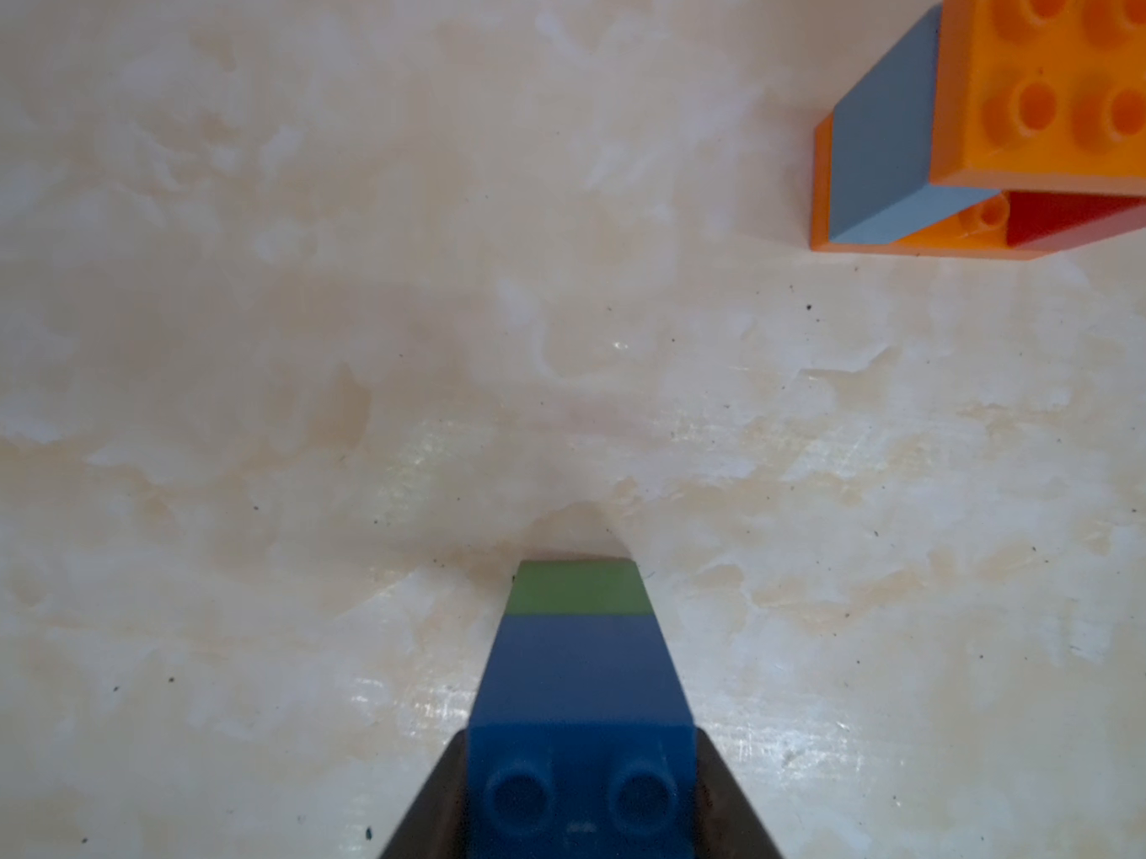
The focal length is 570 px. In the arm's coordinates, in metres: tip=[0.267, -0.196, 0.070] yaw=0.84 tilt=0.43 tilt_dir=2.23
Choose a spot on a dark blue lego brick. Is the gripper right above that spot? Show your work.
Dark blue lego brick: at (887, 200)
Spot straight below the gripper: (581, 750)
Offset right in the picture ≈ 0.067 m
Offset up in the picture ≈ 0.094 m
Picture right, in the arm's axes = (cos(yaw), sin(yaw)) = (cos(0.84), sin(0.84)) = (0.667, 0.745)
Picture up, in the arm's axes = (-sin(yaw), cos(yaw)) = (-0.745, 0.667)
Move = offset right · picture right + offset up · picture up = 0.067 · (0.667, 0.745) + 0.094 · (-0.745, 0.667) = (-0.025, 0.113) m
New position = tip + move = (0.267, -0.196) + (-0.025, 0.113) = (0.242, -0.083) m
Length of the move = √((-0.025)² + 0.113²) = 0.116 m
Lined up (within 0.02 m)? 0.116 ≥ 0.02, so no
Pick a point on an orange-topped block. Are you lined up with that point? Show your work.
Orange-topped block: at (1111, 81)
Spot straight below the gripper: (581, 750)
Offset right in the picture ≈ 0.091 m
Offset up in the picture ≈ 0.104 m
Picture right, in the arm's axes = (cos(yaw), sin(yaw)) = (cos(0.84), sin(0.84)) = (0.667, 0.745)
Picture up, in the arm's axes = (-sin(yaw), cos(yaw)) = (-0.745, 0.667)
Move = offset right · picture right + offset up · picture up = 0.091 · (0.667, 0.745) + 0.104 · (-0.745, 0.667) = (-0.017, 0.137) m
New position = tip + move = (0.267, -0.196) + (-0.017, 0.137) = (0.250, -0.059) m
Length of the move = √((-0.017)² + 0.137²) = 0.138 m
Lined up (within 0.02 m)? 0.138 ≥ 0.02, so no
